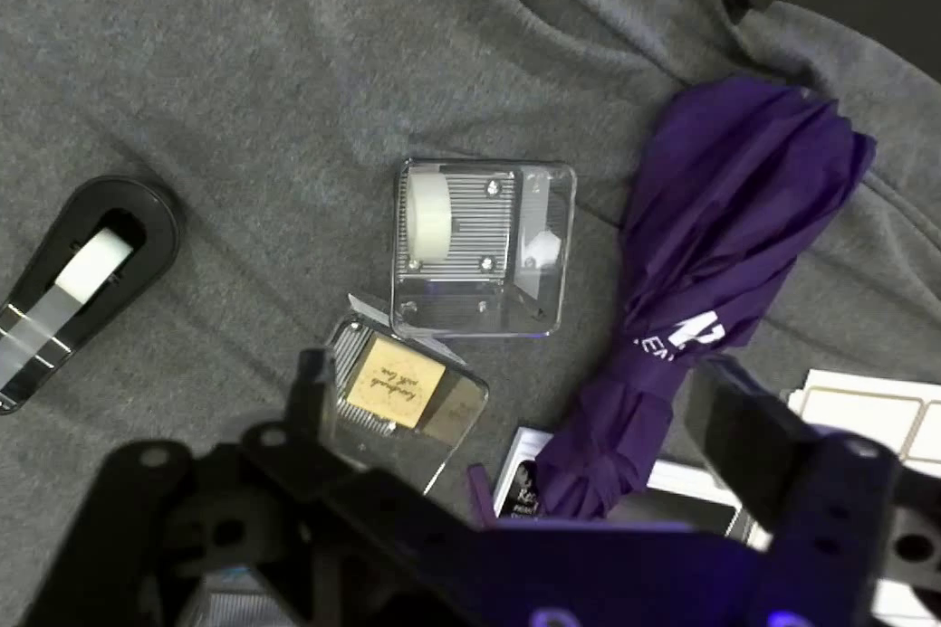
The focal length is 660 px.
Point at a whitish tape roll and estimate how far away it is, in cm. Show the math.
Pixel: (428, 198)
Edges: (428, 173), (428, 261)
Size in the image = 261 - 173 = 88 px
Actual size ≈ 5.2 cm
Depth = focal length * actual size / size in the image = 660 * 5.2 / 88 = 39.0 cm
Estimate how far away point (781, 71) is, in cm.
41.3
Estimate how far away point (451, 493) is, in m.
0.498
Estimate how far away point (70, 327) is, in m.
0.403
